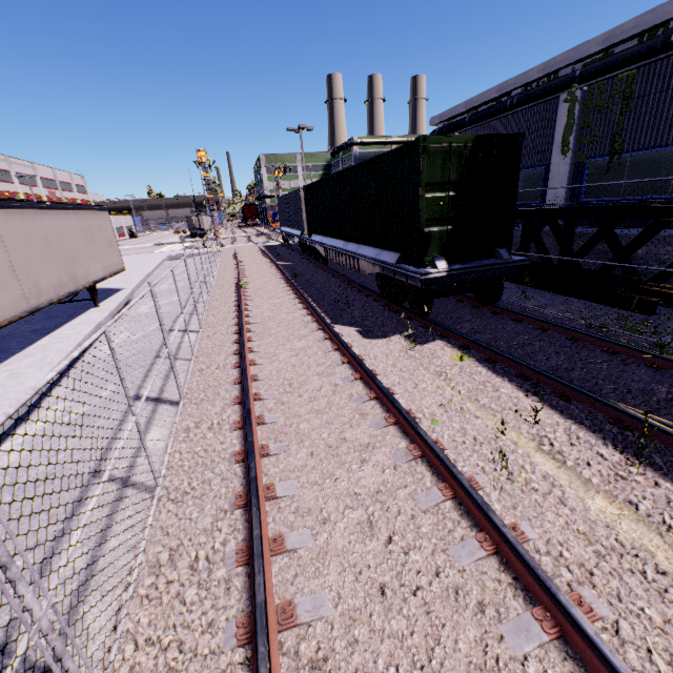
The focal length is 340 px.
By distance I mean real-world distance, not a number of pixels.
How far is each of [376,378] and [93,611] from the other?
4.20m

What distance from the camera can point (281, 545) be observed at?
3074 millimetres

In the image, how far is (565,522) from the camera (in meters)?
3.22

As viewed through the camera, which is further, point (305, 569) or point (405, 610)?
point (305, 569)

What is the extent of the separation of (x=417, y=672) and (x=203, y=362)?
652 cm

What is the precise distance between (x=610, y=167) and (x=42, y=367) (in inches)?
736

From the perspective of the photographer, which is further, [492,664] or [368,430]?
[368,430]

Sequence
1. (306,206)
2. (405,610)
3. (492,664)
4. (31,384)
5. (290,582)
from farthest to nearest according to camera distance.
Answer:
(306,206)
(31,384)
(290,582)
(405,610)
(492,664)

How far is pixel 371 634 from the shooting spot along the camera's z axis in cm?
245

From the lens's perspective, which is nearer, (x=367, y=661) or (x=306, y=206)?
(x=367, y=661)

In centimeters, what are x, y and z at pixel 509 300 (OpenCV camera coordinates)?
(508, -107, 988)

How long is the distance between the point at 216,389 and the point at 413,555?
14.4 ft

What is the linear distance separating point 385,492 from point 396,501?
0.16 meters

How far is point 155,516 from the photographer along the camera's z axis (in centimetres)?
369

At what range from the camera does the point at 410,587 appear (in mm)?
2730

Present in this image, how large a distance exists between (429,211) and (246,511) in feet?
21.9

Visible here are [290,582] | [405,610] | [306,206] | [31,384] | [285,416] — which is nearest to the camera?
[405,610]

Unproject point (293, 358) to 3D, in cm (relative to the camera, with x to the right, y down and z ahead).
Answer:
(-91, 46, 715)

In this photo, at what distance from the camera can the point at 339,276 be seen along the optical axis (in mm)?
14688

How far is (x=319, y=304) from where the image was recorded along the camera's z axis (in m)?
10.9

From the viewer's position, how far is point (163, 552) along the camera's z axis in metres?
3.25

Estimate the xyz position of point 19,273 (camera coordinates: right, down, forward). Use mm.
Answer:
(-8215, -1621, 8719)

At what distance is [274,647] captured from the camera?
2.37 meters
